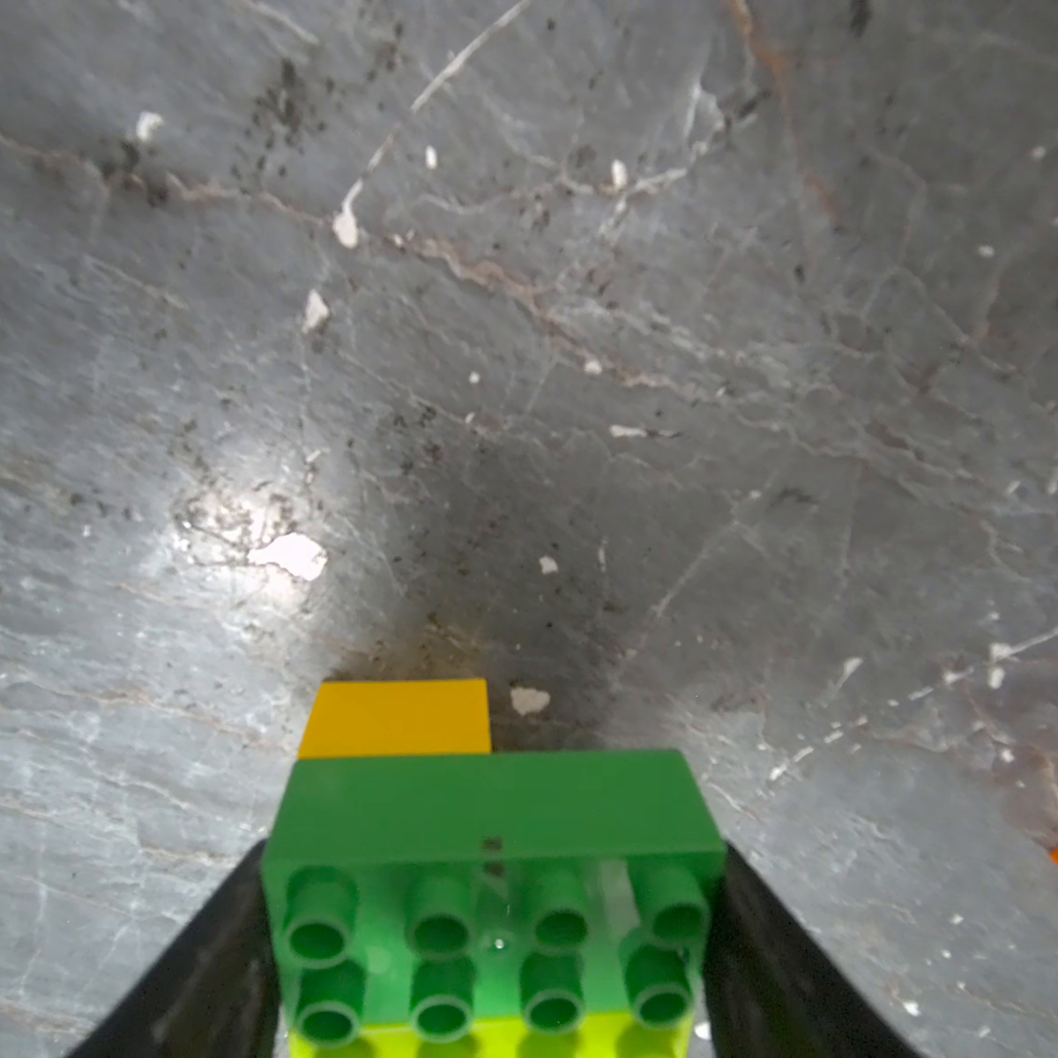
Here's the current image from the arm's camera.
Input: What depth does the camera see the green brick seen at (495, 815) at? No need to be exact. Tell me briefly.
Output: 10 cm, roughly.
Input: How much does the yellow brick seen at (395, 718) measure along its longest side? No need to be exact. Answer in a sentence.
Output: It's about 3 cm long.
